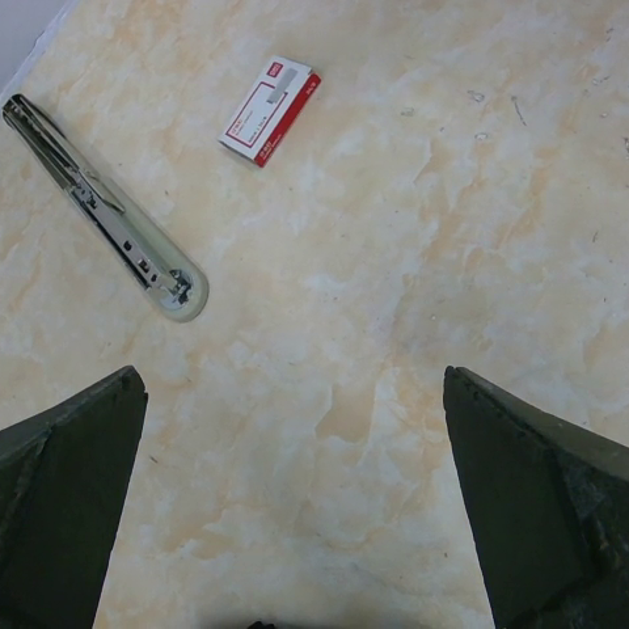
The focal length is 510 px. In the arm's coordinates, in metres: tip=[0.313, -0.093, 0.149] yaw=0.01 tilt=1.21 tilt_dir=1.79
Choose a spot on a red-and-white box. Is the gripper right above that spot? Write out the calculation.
Red-and-white box: pixel (279, 92)
Going straight down, the gripper lands at: (421, 416)
Offset right in the picture ≈ -0.070 m
Offset up in the picture ≈ 0.207 m
Picture right, in the arm's axes = (cos(yaw), sin(yaw)) = (cos(0.01), sin(0.01)) = (1.000, 0.010)
Picture up, in the arm's axes = (-sin(yaw), cos(yaw)) = (-0.010, 1.000)
Move = offset right × picture right + offset up × picture up = -0.070 × (1.000, 0.010) + 0.207 × (-0.010, 1.000) = (-0.072, 0.206) m
New position = tip + move = (0.313, -0.093) + (-0.072, 0.206) = (0.241, 0.113) m
Distance to move = √((-0.072)² + 0.206²) = 0.218 m
Lined up (within 0.02 m)? 0.218 ≥ 0.02, so no
